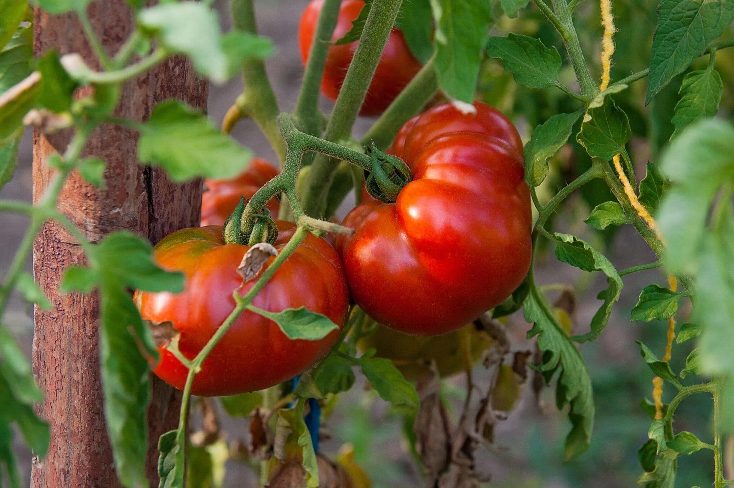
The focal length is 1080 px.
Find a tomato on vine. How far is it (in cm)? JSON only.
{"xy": [445, 225], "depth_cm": 42.1}
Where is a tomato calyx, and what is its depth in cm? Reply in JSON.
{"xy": [386, 175], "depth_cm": 44.8}
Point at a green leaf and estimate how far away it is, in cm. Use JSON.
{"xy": [567, 369], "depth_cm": 47.6}
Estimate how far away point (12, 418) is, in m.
0.326
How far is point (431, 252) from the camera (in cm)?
42.4
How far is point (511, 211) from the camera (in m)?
0.431
